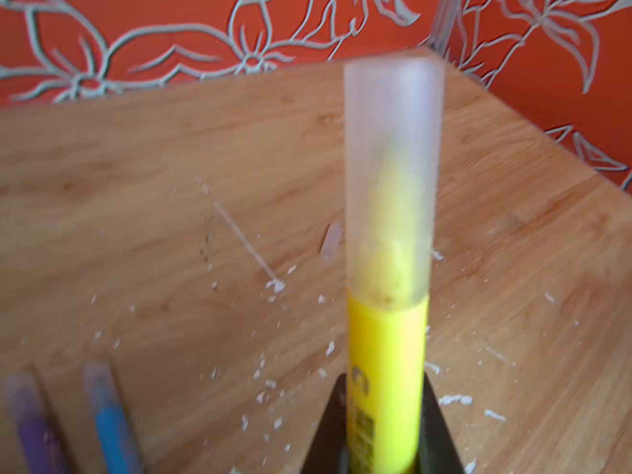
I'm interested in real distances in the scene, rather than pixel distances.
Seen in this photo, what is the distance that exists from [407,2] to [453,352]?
66.5cm

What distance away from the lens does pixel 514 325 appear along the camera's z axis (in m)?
0.309

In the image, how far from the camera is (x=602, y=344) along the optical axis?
0.298 m

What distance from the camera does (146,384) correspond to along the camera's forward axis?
0.926 ft

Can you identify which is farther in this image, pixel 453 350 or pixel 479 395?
pixel 453 350

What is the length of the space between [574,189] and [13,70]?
0.782 m

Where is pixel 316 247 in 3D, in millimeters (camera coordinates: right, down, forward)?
(4, 10, 358)

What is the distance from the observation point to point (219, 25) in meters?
0.514

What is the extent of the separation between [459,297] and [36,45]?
58.4cm

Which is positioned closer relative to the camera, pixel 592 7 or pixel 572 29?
pixel 592 7

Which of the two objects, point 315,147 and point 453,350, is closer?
point 453,350

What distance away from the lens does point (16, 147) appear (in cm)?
42.0

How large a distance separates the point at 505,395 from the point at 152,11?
61.1 centimetres

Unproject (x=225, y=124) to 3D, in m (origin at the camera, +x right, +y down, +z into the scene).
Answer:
(-0.122, -0.150, 0.469)

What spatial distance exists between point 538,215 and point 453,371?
25.9 cm

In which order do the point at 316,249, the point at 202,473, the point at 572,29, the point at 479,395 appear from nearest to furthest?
the point at 202,473 < the point at 479,395 < the point at 316,249 < the point at 572,29

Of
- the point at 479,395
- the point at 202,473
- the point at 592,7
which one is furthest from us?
the point at 592,7

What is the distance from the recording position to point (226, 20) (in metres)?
0.514

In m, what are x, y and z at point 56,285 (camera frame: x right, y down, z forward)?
(-0.217, 0.036, 0.326)

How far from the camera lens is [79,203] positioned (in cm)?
37.9

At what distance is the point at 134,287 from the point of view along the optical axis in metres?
0.327

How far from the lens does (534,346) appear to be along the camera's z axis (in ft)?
0.976

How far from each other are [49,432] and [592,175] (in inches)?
27.36
